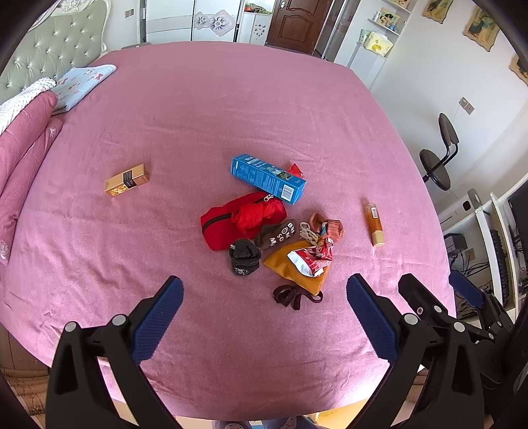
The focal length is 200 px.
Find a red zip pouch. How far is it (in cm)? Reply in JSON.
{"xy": [220, 230], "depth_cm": 39.3}
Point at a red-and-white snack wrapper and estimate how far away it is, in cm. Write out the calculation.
Position in the image: (310, 261)
Edges: (309, 247), (320, 274)
Size in the image = sqrt((320 - 309)^2 + (274 - 247)^2) = 29 px
True size: about 5.5 cm
Distance from the camera = focal length * true size / size in the image = 200 * 5.5 / 29 = 37.9 cm
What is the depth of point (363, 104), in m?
0.896
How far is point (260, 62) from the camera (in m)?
0.898
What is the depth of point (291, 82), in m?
0.821
